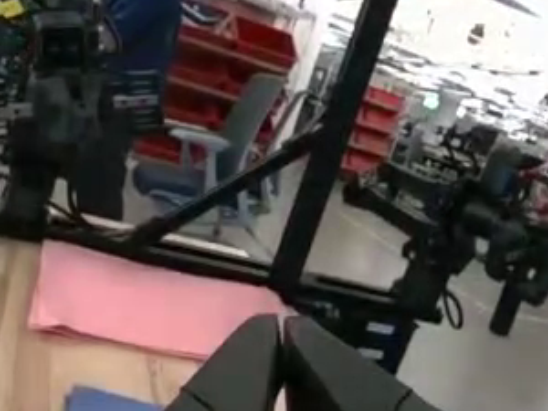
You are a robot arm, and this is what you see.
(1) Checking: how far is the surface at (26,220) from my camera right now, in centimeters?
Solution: Maybe 70.2 cm.
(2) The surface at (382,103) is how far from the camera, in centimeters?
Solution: Maybe 427.7 cm.
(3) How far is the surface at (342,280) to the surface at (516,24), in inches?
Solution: About 149.5 in.
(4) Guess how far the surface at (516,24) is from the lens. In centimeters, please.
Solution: Roughly 416.6 cm from the viewpoint.
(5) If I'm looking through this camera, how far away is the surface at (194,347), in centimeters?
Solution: 57.0 cm from the camera.
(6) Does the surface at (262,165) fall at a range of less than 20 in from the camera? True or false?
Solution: false
